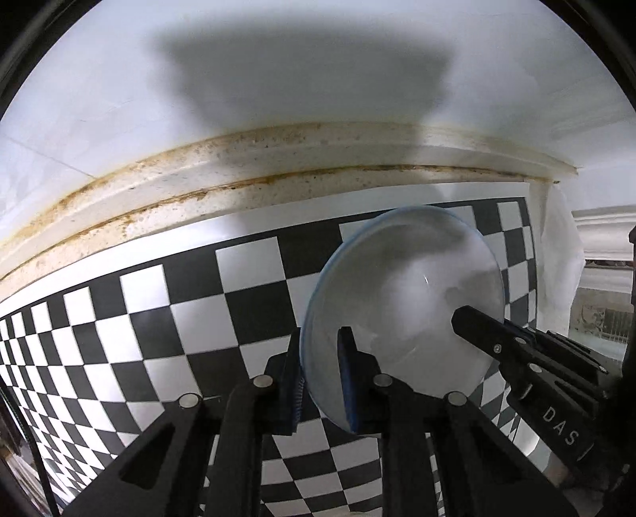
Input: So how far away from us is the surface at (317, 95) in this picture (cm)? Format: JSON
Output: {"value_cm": 11.1}
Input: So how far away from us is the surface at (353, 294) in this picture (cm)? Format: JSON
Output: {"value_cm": 14.4}
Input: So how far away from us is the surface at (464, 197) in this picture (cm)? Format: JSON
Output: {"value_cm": 18.0}
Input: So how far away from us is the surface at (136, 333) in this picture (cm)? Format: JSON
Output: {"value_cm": 14.0}
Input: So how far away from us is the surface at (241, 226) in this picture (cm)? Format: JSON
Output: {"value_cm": 15.2}
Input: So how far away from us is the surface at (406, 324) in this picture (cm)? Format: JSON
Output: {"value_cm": 14.8}
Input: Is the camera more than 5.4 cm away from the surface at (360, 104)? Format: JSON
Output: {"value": true}
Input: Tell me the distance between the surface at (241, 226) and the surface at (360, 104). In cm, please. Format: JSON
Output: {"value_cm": 10.8}
